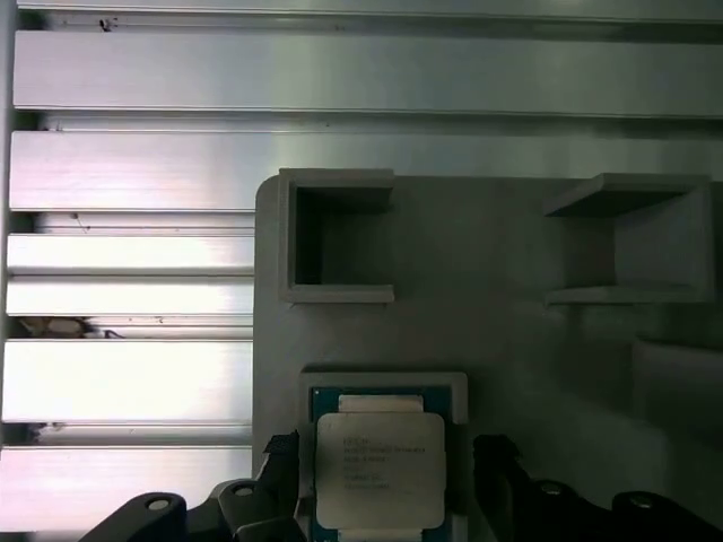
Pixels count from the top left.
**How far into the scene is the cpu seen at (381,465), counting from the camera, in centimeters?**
14.7 centimeters.

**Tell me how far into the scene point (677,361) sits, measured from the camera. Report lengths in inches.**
5.8 inches.

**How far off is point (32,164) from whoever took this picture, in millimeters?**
171 millimeters.

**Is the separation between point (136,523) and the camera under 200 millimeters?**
Yes.

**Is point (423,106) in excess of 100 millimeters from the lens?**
Yes.

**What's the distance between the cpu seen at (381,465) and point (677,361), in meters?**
0.104 meters.

